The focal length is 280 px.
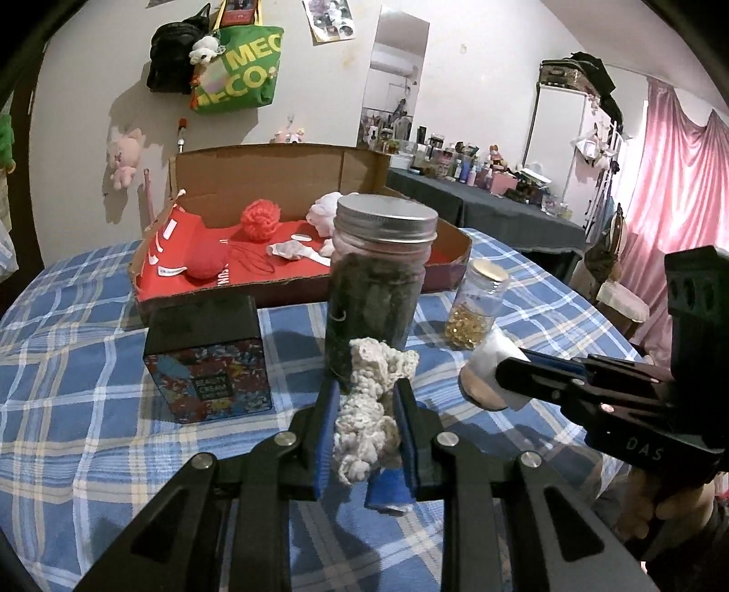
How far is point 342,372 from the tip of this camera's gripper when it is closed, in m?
0.061

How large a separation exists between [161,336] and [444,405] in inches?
7.60

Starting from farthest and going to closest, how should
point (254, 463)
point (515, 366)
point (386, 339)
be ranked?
point (386, 339) > point (515, 366) > point (254, 463)

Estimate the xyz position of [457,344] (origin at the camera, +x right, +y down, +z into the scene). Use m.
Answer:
(0.088, 0.027, 0.257)

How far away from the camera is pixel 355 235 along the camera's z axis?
136 millimetres

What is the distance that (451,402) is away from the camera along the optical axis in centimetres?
20.0

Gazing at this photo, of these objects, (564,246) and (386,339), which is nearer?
(386,339)

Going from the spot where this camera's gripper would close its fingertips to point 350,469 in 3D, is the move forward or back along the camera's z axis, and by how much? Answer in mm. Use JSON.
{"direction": "back", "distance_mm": 35}

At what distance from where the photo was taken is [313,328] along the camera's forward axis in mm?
241

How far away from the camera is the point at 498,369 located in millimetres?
143

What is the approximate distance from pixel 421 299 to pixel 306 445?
250mm

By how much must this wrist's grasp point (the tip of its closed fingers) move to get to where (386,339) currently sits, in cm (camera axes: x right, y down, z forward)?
(1.3, -2.0, 4.1)

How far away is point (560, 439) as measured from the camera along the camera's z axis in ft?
0.565

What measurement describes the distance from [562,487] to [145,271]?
1.008ft

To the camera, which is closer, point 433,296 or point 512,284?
point 433,296

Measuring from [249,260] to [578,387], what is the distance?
0.347 m

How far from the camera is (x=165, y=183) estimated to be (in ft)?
2.911

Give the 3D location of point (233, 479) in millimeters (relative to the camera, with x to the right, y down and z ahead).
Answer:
(-38, 47, 64)

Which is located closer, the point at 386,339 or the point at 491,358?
the point at 491,358

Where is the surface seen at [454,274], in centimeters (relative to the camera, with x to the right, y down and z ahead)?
(10.7, -5.0, 32.2)

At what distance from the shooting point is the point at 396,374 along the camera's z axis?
0.428 ft

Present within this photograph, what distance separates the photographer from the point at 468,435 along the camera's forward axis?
6.95 inches

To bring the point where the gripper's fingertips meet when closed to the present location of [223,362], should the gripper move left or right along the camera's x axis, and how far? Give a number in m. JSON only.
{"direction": "left", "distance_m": 0.075}

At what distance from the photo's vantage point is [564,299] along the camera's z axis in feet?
1.245

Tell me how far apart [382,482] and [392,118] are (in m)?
4.604

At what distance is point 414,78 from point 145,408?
496.7cm

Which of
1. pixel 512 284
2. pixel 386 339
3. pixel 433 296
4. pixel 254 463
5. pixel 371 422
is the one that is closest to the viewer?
pixel 254 463
